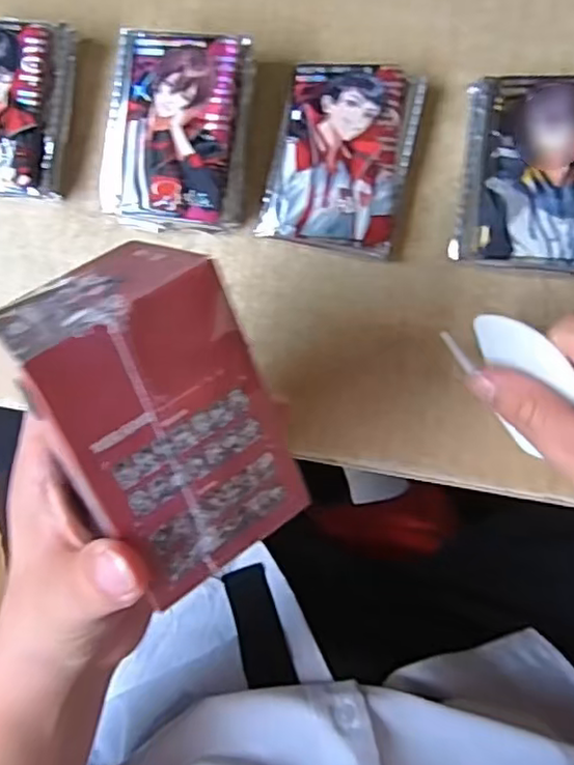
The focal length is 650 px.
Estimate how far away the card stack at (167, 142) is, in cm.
32.8
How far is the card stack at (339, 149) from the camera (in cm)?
32.5
